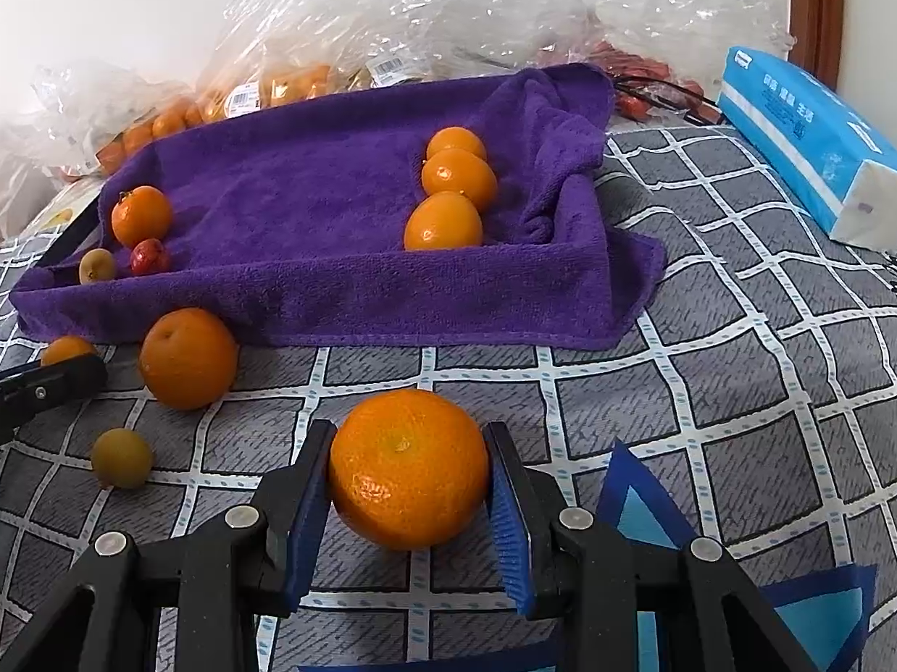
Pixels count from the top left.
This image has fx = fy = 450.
(1) Please work out how wide the dimpled mandarin is. [mm]
Solution: 38
(2) How far does the camera sit from the small yellowish fruit? [mm]
Solution: 134
(3) what is distance between the dimpled mandarin at (x=410, y=472) and the small yellowish fruit at (x=122, y=458)
[mm]
Solution: 114
